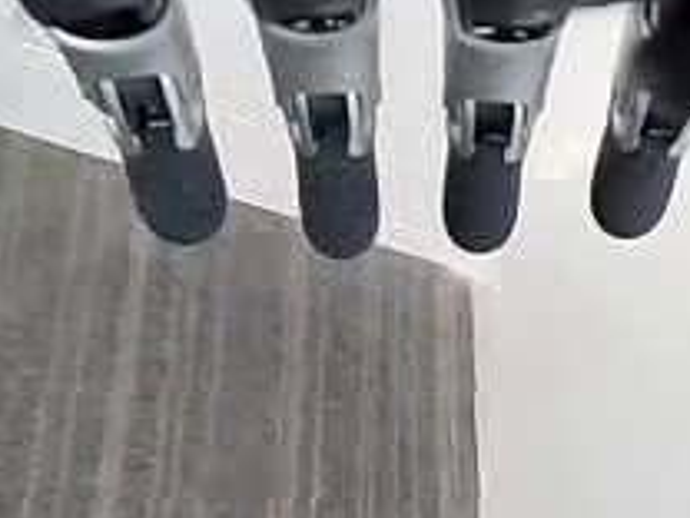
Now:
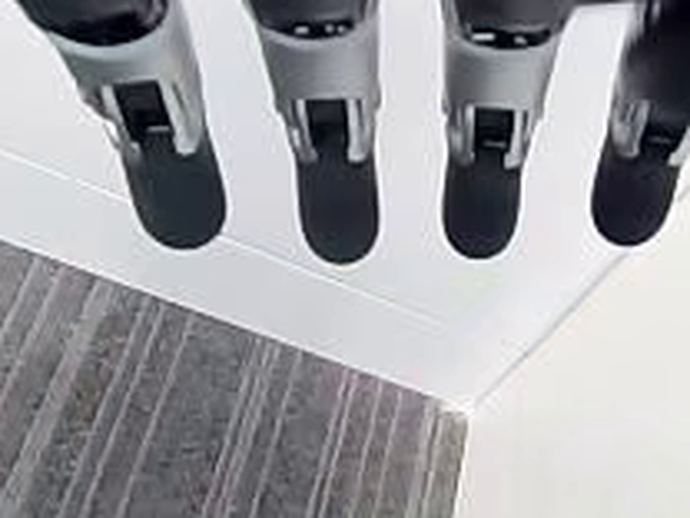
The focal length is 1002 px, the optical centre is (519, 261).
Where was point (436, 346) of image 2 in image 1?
hidden
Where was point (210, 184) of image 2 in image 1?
on the gripper
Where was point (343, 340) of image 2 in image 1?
hidden
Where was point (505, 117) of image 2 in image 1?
on the gripper
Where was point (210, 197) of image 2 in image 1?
on the gripper
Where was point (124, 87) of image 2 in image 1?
on the gripper
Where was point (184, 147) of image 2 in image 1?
on the gripper
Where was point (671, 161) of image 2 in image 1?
on the gripper
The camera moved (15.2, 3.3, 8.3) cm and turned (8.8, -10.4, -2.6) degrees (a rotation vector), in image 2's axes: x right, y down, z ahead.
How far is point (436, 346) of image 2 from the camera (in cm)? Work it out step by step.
In image 1: hidden, so can't triangulate
Depth ≈ 69.8 cm
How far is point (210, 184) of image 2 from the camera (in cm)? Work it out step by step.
In image 1: it moves with the camera, so can't triangulate
Depth ≈ 14.0 cm
